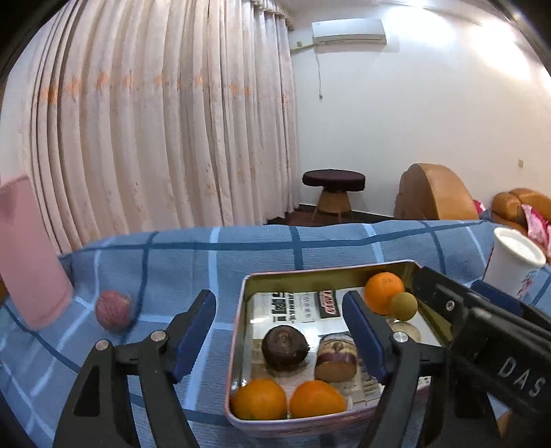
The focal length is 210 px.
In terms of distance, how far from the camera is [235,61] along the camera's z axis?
1176 millimetres

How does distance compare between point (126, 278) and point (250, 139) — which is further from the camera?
point (250, 139)

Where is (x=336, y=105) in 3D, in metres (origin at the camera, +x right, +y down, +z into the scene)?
(0.654, -1.472, 1.967)

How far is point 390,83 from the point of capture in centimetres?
157.4

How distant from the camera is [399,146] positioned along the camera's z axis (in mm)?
1875

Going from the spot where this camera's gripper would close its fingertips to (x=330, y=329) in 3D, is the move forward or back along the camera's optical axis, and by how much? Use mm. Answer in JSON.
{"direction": "forward", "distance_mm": 65}

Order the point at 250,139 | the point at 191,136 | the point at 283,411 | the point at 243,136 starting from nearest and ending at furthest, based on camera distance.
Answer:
the point at 283,411
the point at 191,136
the point at 243,136
the point at 250,139

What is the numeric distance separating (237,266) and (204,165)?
1.113m

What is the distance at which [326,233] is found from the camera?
27.4cm

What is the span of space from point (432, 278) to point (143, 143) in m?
1.210

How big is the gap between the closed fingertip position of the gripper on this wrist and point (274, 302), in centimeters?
10.1

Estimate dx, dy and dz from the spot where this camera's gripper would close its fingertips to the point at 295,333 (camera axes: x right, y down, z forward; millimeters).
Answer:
(15, 47, 37)

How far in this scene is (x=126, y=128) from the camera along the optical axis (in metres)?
0.723

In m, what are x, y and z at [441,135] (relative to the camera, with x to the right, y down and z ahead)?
(1.769, -1.094, 1.572)

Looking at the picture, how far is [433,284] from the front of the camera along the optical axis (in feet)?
0.285

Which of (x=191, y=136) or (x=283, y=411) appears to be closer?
(x=283, y=411)

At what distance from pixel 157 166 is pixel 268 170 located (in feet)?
3.836

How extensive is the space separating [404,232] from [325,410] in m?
0.249

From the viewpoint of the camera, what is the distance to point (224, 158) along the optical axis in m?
1.334

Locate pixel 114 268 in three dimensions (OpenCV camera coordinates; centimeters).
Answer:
(-24.4, 4.6, 24.5)

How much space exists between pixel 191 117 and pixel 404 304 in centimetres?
132.1

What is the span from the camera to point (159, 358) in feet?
0.199

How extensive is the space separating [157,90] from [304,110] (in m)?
1.792

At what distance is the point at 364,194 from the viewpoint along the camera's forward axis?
7.561ft

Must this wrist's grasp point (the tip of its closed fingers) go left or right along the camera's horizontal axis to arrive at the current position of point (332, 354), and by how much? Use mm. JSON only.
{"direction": "right", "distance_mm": 41}

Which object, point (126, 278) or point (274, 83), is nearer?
point (126, 278)

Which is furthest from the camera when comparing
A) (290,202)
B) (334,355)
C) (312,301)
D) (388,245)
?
(290,202)
